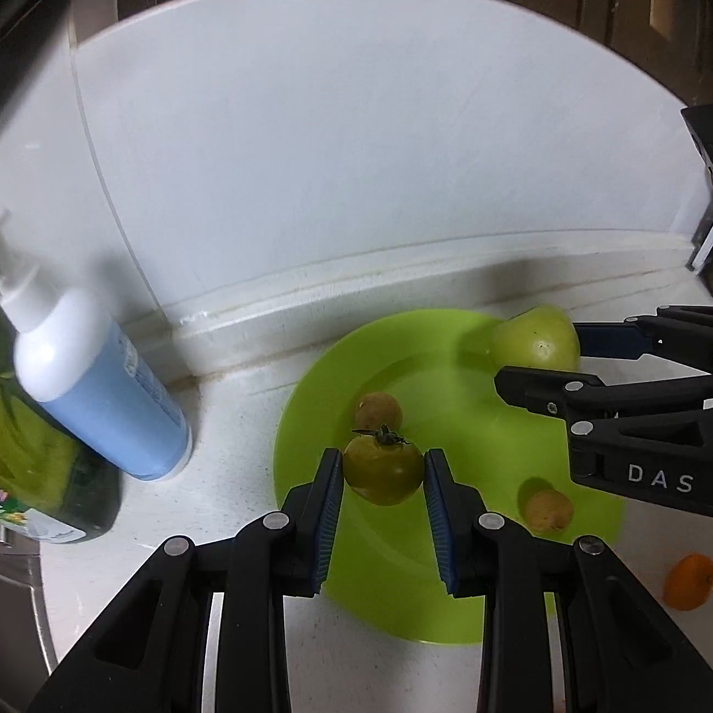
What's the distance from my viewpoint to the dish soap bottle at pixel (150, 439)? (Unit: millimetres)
About 149 mm.
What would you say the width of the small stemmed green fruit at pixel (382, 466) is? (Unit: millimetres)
About 27 mm.
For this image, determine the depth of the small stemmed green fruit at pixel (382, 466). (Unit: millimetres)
About 106 mm.
